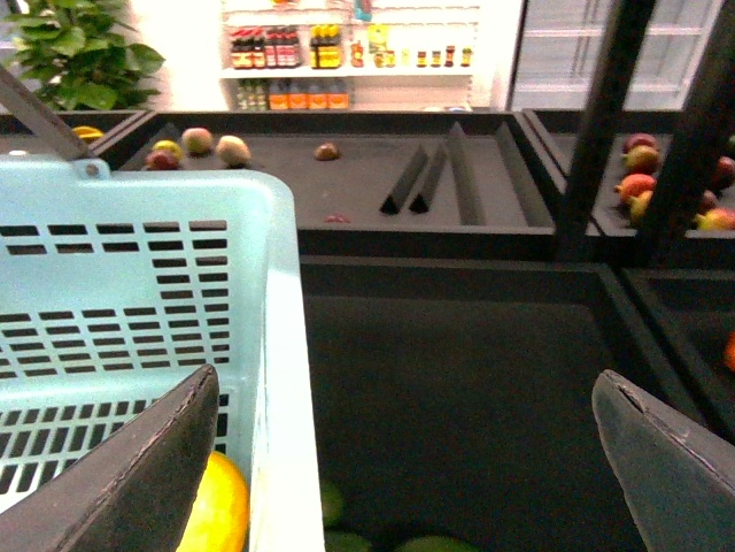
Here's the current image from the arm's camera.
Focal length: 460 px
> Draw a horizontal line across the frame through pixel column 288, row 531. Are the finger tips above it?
yes
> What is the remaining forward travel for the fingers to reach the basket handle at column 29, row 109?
19.4 centimetres
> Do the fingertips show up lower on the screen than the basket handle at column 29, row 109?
yes
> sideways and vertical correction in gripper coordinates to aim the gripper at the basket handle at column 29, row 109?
20.0 centimetres to the left / 2.6 centimetres up
